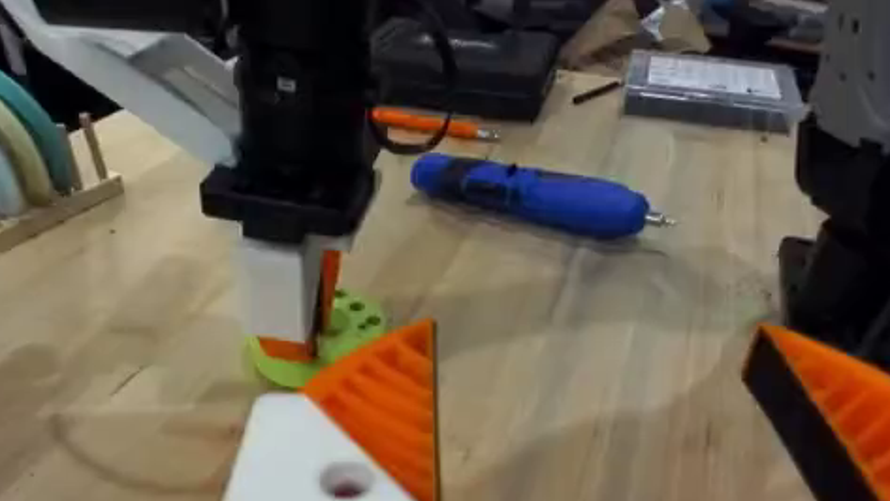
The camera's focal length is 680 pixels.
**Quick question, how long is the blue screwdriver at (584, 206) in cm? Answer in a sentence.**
In real life, the blue screwdriver at (584, 206) is about 23.2cm long.

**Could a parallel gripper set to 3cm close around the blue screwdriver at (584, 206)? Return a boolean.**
false

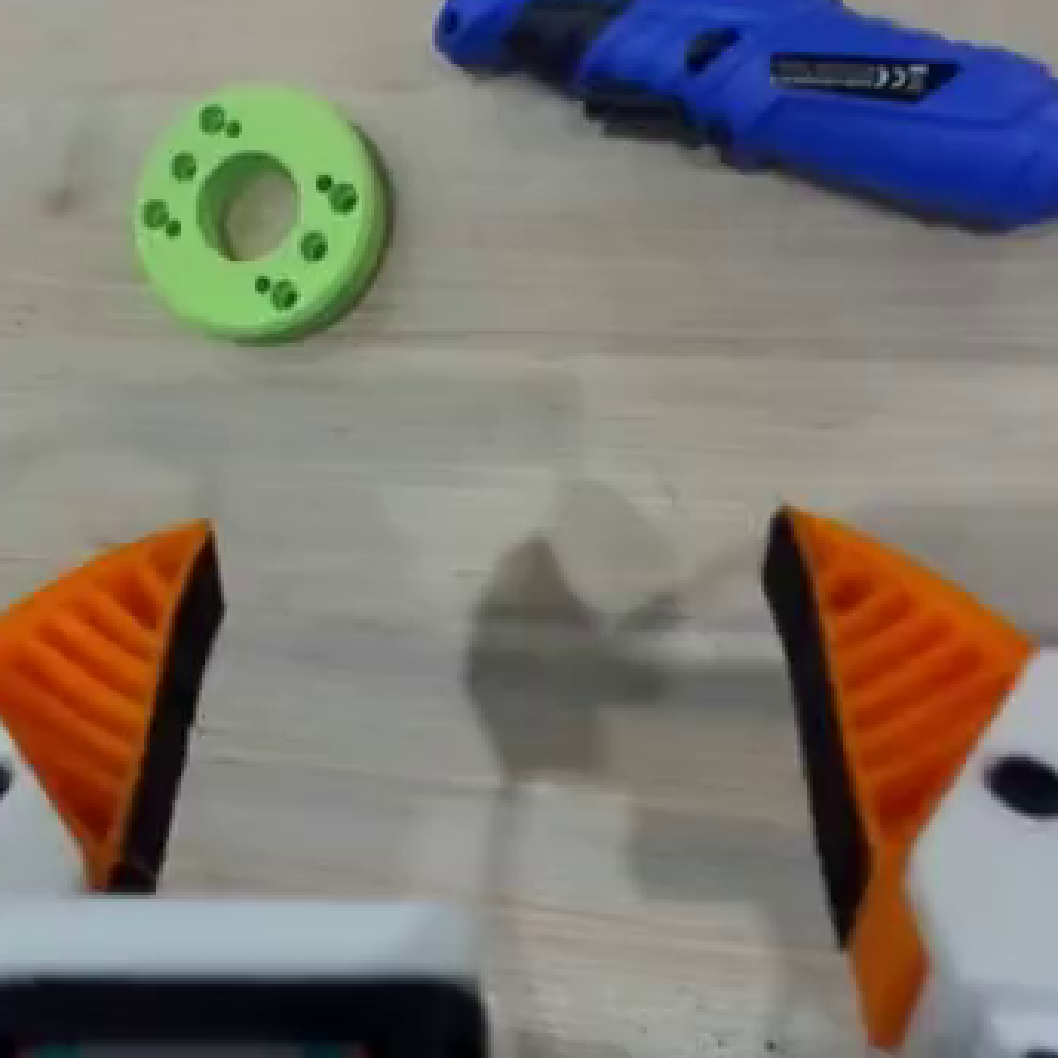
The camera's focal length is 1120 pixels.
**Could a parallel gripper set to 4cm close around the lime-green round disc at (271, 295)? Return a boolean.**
false

